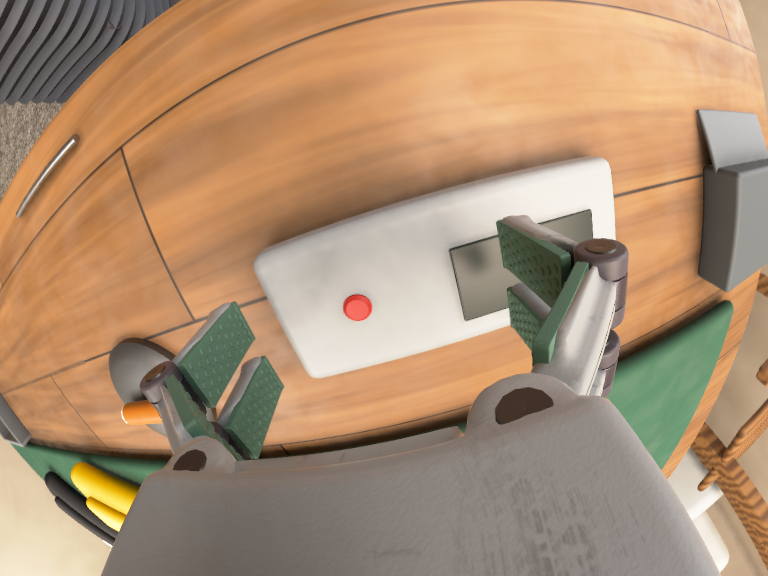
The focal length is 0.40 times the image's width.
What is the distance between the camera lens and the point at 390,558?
0.022m

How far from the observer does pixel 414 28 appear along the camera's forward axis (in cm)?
12.7

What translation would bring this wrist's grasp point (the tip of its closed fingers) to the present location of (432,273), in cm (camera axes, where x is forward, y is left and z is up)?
(3.2, -2.9, 1.9)

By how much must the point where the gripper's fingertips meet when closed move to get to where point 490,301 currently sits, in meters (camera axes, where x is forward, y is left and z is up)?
(0.038, -0.063, 0.004)

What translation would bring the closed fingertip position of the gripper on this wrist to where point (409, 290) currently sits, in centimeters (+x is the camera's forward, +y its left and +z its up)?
(3.6, -1.7, 1.0)

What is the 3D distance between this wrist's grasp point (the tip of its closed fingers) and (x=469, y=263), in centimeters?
6.0

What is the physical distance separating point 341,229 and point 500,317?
0.341ft

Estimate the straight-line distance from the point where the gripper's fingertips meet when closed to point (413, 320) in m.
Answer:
0.048

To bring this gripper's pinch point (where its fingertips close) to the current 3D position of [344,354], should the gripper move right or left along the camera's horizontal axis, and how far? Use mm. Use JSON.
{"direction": "left", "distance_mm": 21}

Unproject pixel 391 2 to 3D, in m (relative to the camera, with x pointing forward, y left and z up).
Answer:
(0.120, -0.004, 0.158)

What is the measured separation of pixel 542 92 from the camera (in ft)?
0.463

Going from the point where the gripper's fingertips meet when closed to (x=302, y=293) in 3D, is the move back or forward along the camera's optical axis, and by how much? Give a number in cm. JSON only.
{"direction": "forward", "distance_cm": 3.5}

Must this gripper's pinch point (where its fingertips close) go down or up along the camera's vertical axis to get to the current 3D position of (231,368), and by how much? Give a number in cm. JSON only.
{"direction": "down", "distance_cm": 2.0}

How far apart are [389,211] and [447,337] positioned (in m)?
0.080

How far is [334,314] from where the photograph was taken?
169 millimetres

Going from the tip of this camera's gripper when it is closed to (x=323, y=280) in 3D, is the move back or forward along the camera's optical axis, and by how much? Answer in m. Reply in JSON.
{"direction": "forward", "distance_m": 0.032}

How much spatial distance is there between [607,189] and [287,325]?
0.674 ft

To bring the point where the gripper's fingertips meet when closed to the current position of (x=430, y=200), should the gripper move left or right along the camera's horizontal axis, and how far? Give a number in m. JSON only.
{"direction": "right", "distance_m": 0.026}

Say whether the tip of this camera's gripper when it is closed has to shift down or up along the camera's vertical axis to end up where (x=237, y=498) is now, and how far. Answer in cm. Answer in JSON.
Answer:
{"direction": "down", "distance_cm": 1.8}

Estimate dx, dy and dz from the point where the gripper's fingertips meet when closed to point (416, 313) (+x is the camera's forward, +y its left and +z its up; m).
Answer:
(0.042, -0.021, -0.003)
